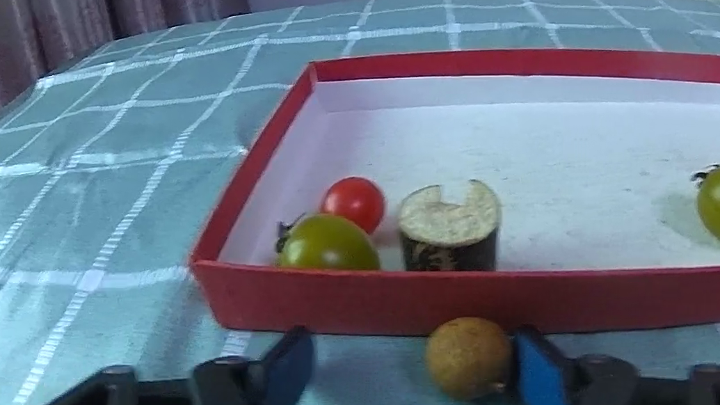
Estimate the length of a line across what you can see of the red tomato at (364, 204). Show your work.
Actual span ~ 2.5 cm
Endpoints: (330, 188), (384, 214)
Span in pixels = sqrt((384 - 330)**2 + (214 - 188)**2) = 60 px
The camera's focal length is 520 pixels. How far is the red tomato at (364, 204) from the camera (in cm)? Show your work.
Depth = focal length * actual span / span in pixels = 520 * 2.5 / 60 = 21.7 cm
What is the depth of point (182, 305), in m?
0.191
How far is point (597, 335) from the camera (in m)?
0.166
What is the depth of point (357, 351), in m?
0.171
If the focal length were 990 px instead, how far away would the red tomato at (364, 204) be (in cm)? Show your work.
Depth = focal length * actual span / span in pixels = 990 * 2.5 / 60 = 41.2 cm
